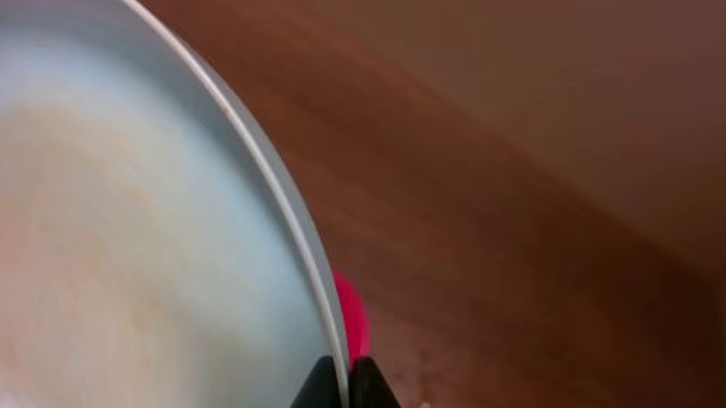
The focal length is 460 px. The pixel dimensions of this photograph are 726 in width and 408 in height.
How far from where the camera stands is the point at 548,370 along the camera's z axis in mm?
474

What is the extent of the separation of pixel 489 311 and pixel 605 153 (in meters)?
0.222

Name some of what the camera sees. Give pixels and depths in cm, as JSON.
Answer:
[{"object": "lifted plate", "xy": [82, 240], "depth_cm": 11.9}]

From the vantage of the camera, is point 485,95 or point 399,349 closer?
point 399,349

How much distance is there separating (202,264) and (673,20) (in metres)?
0.391

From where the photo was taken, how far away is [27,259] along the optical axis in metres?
0.123

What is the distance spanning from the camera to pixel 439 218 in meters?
0.440

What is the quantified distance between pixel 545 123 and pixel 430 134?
126 millimetres

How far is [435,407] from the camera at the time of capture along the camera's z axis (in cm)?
37.9

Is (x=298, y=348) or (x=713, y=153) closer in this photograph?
(x=298, y=348)

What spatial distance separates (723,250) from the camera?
64.9 centimetres

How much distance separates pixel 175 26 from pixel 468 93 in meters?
0.279

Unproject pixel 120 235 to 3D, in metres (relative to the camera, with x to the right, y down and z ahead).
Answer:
(-0.063, 0.008, 0.116)

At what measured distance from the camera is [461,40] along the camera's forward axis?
40.6 cm

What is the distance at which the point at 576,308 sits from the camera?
1.741ft

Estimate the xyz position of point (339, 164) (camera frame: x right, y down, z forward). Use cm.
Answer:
(-2.0, -3.3, 38.8)

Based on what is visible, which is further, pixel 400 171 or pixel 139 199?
pixel 400 171

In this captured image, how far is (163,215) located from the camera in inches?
4.42
